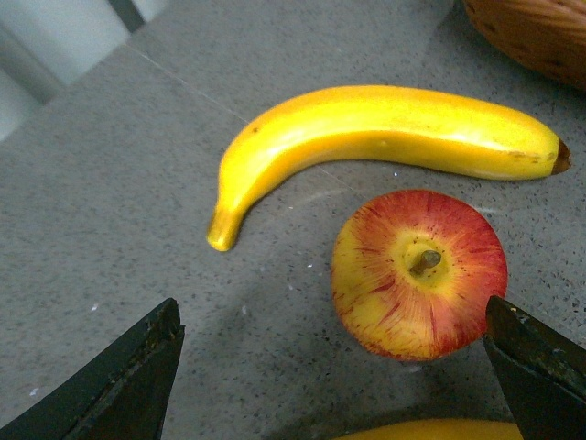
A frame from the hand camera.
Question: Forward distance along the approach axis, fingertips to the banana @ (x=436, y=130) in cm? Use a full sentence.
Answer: Counting only the direction the gripper points, the banana @ (x=436, y=130) is ahead of the jaw tips by 10.7 centimetres.

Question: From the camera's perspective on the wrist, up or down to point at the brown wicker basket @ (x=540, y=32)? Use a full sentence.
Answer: From the wrist cam's viewpoint, getting the tool on the brown wicker basket means going up.

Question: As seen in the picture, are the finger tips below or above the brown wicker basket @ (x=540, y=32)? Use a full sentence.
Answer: The finger tips appear below the brown wicker basket @ (x=540, y=32) in the picture.

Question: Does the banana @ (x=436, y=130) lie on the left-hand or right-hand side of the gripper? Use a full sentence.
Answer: The side of the gripper that the banana @ (x=436, y=130) is on is the right.

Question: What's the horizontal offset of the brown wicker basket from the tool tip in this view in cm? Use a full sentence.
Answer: I need to move sideways to line up with the brown wicker basket, and the move is 11.8 centimetres to the right.

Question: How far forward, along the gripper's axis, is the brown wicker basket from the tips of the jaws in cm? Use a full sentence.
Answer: The along-axis distance from the fingertips to the brown wicker basket works out to 13.2 centimetres.

